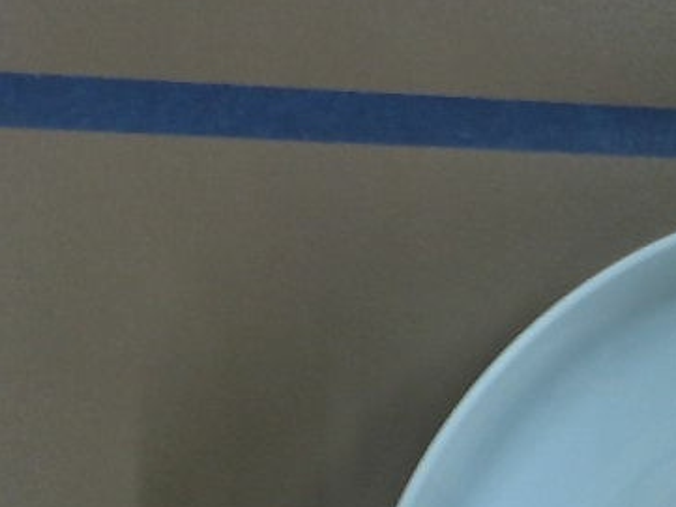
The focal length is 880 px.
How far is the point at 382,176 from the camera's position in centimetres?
17.6

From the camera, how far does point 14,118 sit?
16.4 cm

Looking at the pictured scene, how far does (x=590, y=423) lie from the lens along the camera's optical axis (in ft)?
0.58

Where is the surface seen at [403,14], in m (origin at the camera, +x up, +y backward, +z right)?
(0.048, -0.178, 0.013)

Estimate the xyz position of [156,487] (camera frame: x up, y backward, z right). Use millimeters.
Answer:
(-44, -166, -34)

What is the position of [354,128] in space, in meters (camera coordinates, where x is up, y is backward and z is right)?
(0.025, -0.175, 0.003)

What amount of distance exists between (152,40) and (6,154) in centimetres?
3.5

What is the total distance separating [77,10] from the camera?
0.17 m

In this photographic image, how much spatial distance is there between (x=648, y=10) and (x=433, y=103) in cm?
5.1

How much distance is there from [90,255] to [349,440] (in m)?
0.06

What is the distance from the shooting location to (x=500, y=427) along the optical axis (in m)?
0.17

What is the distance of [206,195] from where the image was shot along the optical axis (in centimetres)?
17.0

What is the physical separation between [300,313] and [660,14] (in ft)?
0.32

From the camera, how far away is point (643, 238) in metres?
0.18

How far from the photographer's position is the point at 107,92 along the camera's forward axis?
0.17 metres

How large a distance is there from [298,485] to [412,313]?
1.58 inches

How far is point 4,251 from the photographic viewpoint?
0.534ft

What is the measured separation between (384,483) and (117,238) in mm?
70
